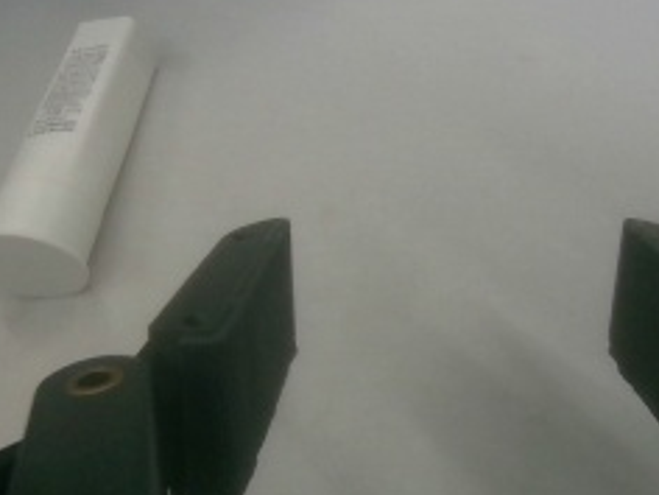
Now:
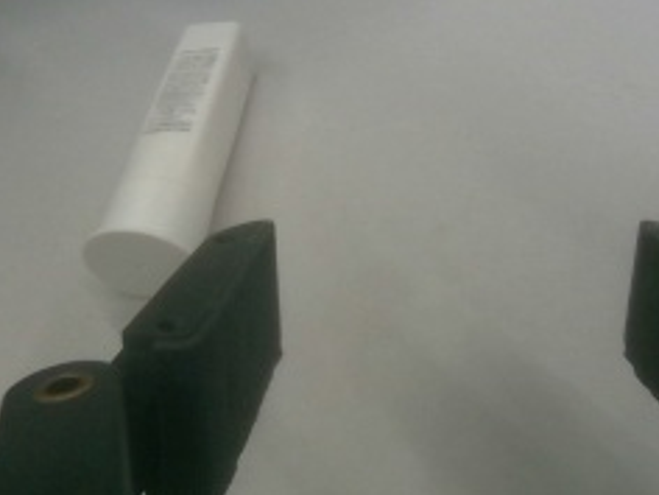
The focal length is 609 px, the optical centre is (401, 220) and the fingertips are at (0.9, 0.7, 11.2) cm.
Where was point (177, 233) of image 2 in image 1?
[60, 236]
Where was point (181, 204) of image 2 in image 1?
[64, 206]
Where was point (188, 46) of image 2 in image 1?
[79, 43]
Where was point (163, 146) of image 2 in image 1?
[48, 147]
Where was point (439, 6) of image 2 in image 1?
out of view
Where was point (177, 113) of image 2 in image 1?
[63, 113]
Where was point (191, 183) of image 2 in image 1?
[75, 184]
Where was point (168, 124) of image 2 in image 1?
[54, 124]
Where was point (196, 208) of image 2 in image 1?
[81, 209]
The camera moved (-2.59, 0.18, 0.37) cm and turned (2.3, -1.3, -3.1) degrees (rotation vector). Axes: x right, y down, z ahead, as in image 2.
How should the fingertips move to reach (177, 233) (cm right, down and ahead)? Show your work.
Same point in image 1: (60, 236)
Lens distortion: small
Corrected for the turn = (60, 236) rotated by (-2.3, 1.3, 3.1) degrees = (76, 242)
Shift in x = 76 - 177 = -101 px
Pixels from centre = 76 - 401 = -325 px
Depth = (focal length * move right - pixels from centre * move ahead) / shift = (609 * (-2.59) - (-325) * 0.37) / (-101) = (-1577.31 - (-120.25)) / (-101) = -1457.06 / (-101) = 14.4 cm
Right of the camera = (x - centre x) * depth / focal length = (177 - 401) * 14.4 / 609 = -5.3 cm
Down from the camera = (y - centre y) * depth / focal length = (233 - 220) * 14.4 / 609 = 0.3 cm
Offset = (right, down, depth) - fingertips = (-5.3, 0.3, 14.4) - (0.9, 0.7, 11.2) = (-6.2, -0.4, 3.2) cm
Between the fingers? no
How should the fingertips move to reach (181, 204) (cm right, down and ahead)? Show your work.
Same point in image 1: (64, 206)
Lens distortion: small
Corrected for the turn = (64, 206) rotated by (-2.3, 1.3, 3.1) degrees = (83, 213)
Shift in x = 83 - 181 = -98 px
Pixels from centre = 83 - 401 = -318 px
Depth = (focal length * move right - pixels from centre * move ahead) / shift = (609 * (-2.59) - (-318) * 0.37) / (-98) = (-1577.31 - (-117.66)) / (-98) = -1459.65 / (-98) = 14.9 cm
Right of the camera = (x - centre x) * depth / focal length = (181 - 401) * 14.9 / 609 = -5.4 cm
Down from the camera = (y - centre y) * depth / focal length = (204 - 220) * 14.9 / 609 = -0.4 cm
Offset = (right, down, depth) - fingertips = (-5.4, -0.4, 14.9) - (0.9, 0.7, 11.2) = (-6.3, -1.1, 3.7) cm
Between the fingers? no
